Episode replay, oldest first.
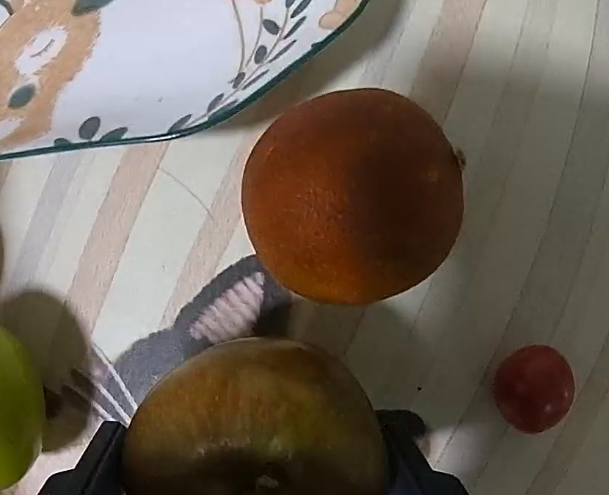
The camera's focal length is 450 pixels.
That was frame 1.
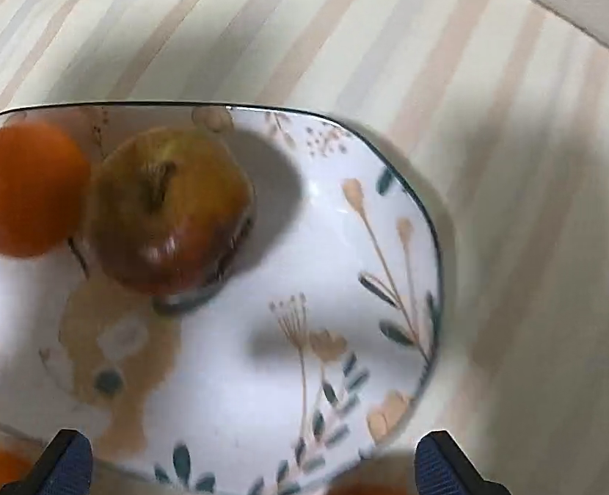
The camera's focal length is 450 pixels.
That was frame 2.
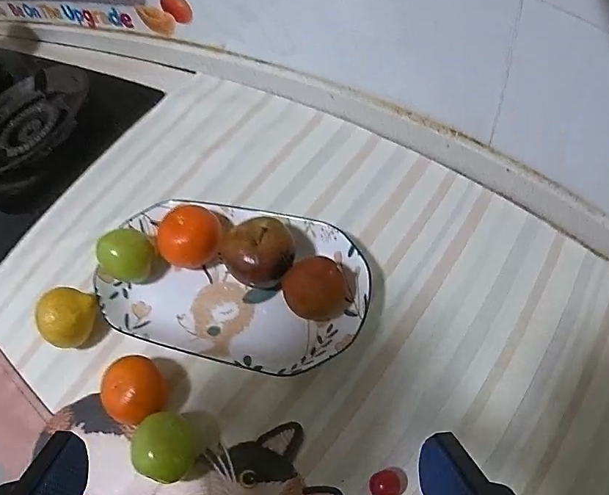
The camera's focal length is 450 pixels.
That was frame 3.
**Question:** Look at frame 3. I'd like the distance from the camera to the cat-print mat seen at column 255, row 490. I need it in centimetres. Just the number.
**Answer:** 33.8

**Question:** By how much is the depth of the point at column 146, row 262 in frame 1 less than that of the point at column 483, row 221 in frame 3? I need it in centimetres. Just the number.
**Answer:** 31.4

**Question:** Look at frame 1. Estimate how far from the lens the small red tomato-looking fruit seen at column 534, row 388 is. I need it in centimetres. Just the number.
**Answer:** 11.3

